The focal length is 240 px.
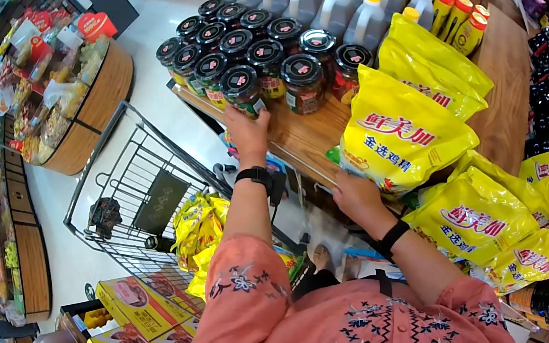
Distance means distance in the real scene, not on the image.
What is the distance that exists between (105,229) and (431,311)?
931 millimetres

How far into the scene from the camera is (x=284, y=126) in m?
0.60

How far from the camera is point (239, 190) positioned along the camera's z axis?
1.435 ft

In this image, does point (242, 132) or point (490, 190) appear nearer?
point (490, 190)

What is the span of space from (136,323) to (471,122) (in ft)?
4.61

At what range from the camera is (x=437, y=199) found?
12.88 inches

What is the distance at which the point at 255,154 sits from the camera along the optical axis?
48.2cm

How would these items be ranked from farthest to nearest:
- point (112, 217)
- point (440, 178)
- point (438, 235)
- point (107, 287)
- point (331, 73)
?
point (107, 287) → point (112, 217) → point (331, 73) → point (440, 178) → point (438, 235)

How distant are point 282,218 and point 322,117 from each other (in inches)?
37.94

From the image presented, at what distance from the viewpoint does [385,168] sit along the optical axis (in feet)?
1.39

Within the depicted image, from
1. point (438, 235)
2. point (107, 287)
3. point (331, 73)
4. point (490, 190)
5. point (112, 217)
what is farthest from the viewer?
point (107, 287)

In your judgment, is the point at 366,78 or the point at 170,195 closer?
the point at 366,78

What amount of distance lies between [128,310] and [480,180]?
1347mm

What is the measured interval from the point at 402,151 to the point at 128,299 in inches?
52.15

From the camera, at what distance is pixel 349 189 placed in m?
0.44

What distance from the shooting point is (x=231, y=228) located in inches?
15.50

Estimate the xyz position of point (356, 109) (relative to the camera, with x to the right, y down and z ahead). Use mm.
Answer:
(138, -107, 383)

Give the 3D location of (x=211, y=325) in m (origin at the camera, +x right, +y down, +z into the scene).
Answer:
(-0.072, 0.164, 0.215)

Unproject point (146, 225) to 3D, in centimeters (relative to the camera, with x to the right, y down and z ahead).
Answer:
(-52.1, 20.8, 85.4)

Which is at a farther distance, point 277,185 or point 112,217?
point 112,217

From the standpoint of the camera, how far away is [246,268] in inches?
12.09

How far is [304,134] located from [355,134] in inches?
7.03

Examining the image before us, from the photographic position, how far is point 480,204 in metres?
0.28
